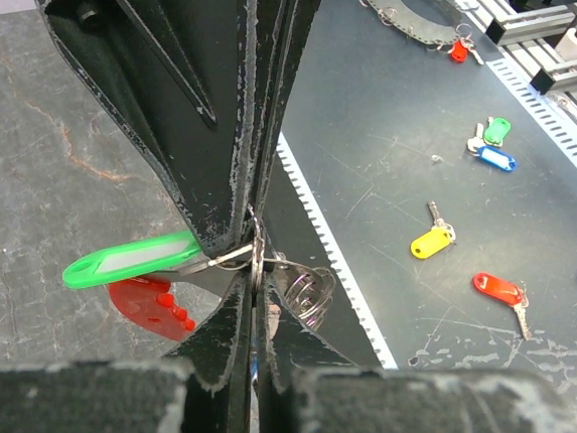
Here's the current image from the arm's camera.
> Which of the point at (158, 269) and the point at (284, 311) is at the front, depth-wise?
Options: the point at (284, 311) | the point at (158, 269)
the point at (284, 311)
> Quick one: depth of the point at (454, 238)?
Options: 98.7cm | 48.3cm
48.3cm
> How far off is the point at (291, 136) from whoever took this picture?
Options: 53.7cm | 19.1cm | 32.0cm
53.7cm
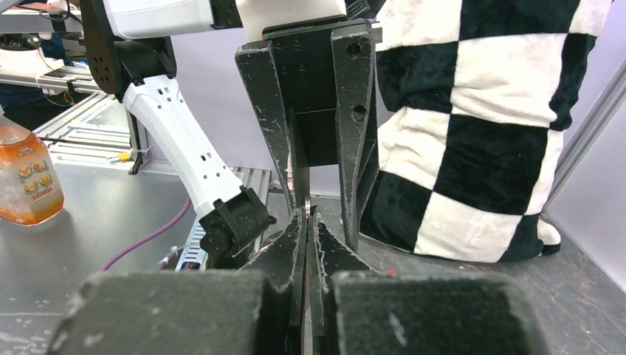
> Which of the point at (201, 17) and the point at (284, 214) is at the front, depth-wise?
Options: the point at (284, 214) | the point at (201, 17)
the point at (201, 17)
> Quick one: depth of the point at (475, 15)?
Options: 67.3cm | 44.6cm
44.6cm
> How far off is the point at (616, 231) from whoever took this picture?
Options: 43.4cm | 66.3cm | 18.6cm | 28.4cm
66.3cm
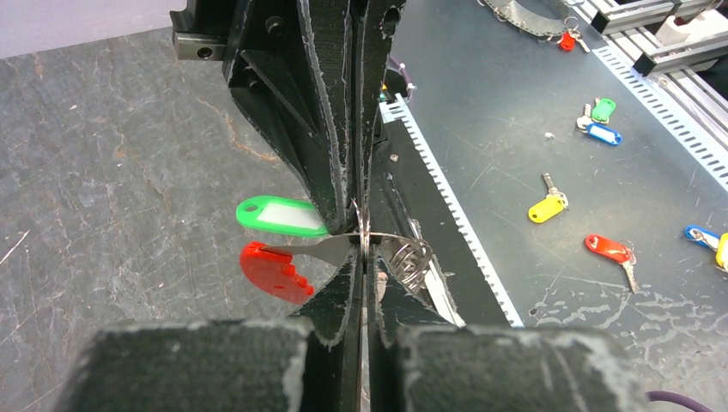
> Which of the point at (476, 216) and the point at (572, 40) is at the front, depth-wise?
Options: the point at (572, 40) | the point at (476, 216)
the point at (476, 216)
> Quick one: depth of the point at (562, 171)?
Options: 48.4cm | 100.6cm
48.4cm
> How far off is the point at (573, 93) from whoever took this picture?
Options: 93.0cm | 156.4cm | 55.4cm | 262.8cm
55.4cm
